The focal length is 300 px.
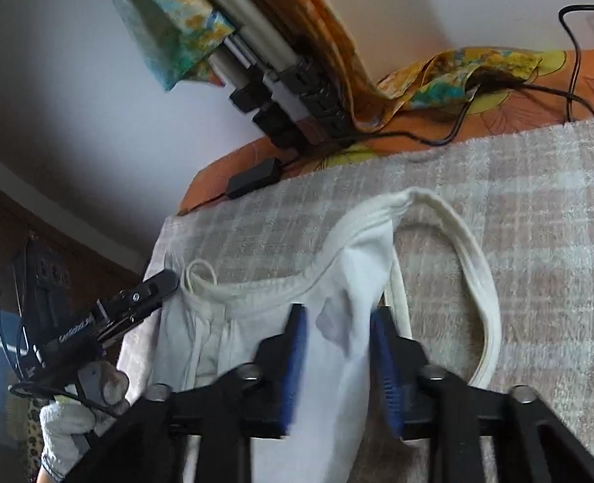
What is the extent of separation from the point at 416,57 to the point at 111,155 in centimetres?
55.0

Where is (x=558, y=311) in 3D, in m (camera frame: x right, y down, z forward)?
(0.093, 0.026, 0.077)

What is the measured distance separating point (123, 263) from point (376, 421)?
168.3 centimetres

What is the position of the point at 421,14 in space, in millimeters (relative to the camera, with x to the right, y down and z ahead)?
(76, -151, 145)

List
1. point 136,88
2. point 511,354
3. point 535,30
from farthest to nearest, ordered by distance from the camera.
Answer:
point 136,88
point 535,30
point 511,354

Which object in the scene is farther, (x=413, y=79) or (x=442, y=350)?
(x=413, y=79)

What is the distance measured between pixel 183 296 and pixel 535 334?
0.230 m

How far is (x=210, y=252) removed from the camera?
27.0cm

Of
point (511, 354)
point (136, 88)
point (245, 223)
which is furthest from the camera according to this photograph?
point (136, 88)

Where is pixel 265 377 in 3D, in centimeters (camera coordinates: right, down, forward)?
(-1.0, 3.9, 8.1)

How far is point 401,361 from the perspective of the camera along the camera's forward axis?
8.3 centimetres

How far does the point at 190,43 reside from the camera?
15.0 cm

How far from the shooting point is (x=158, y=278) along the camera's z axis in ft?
0.727

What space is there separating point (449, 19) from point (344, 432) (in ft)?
0.794

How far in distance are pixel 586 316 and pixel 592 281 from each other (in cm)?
1.4

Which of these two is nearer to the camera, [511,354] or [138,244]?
[511,354]

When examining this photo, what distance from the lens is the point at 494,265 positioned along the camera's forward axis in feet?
0.337

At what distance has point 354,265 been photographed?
0.134 m

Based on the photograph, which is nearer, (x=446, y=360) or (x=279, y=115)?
(x=446, y=360)

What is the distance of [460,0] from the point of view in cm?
12.3

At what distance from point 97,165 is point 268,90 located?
1.872ft

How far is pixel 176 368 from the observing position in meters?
0.208

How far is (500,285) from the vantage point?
0.098 meters
